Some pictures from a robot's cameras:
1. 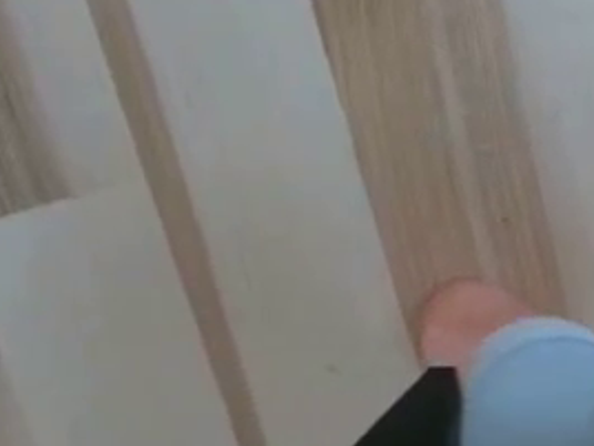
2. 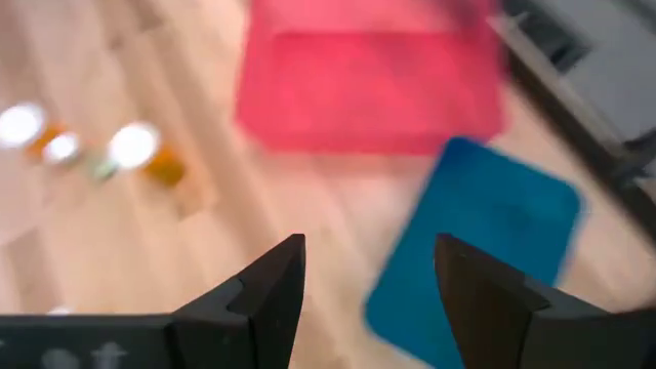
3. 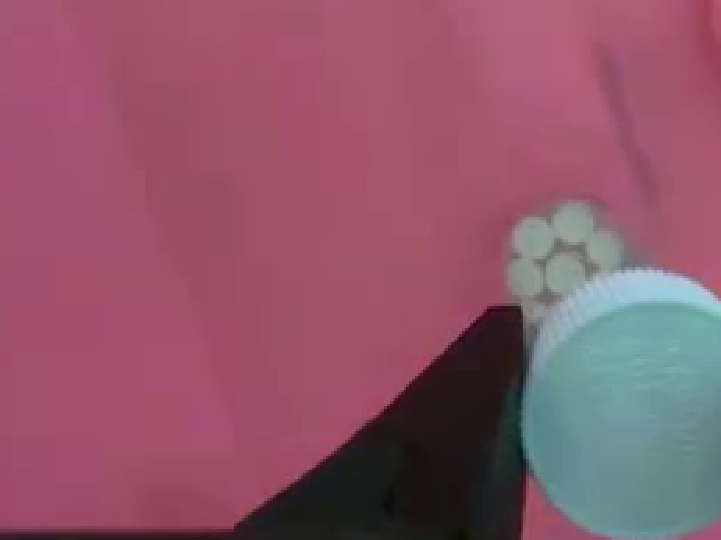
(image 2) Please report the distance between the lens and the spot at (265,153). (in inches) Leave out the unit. 14.6
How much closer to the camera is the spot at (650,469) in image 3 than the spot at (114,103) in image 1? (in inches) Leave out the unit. 2.8
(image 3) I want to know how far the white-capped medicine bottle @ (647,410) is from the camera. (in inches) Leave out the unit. 3.5
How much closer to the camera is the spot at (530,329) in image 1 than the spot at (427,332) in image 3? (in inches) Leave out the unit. 2.8
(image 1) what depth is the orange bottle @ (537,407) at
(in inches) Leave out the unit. 3.3
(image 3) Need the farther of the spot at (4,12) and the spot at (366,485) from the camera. spot at (4,12)
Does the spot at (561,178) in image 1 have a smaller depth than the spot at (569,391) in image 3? Nope.
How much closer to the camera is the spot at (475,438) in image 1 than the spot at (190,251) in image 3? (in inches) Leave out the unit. 2.8
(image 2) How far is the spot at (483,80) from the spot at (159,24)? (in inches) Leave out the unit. 16.0
